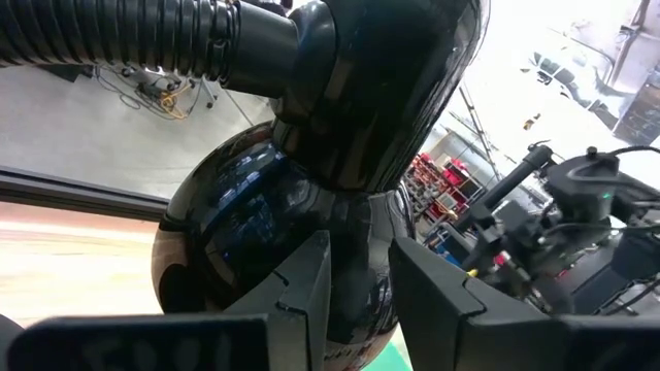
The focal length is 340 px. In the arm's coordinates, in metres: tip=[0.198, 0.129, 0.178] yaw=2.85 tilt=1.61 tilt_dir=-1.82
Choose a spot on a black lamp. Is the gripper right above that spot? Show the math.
Black lamp: pixel (308, 206)
Going straight down, the gripper lands at: (354, 256)
Gap right in the image ≈ -0.022 m
Gap up in the image ≈ 0.007 m
Image right, in the arm's axes = (cos(yaw), sin(yaw)) = (cos(2.85), sin(2.85)) = (-0.958, 0.287)
Image up, in the arm's axes = (-sin(yaw), cos(yaw)) = (-0.287, -0.958)
Move = gap right * image right + gap up * image up = -0.022 * (-0.958, 0.287) + 0.007 * (-0.287, -0.958) = (0.019, -0.013) m
Goal = tip + move = (0.198, 0.129) + (0.019, -0.013) = (0.217, 0.116) m
Length of the move = sqrt(0.019^2 + (-0.013)^2) = 0.023 m
Lined up (within 0.02 m)? 0.023 >= 0.02, so no
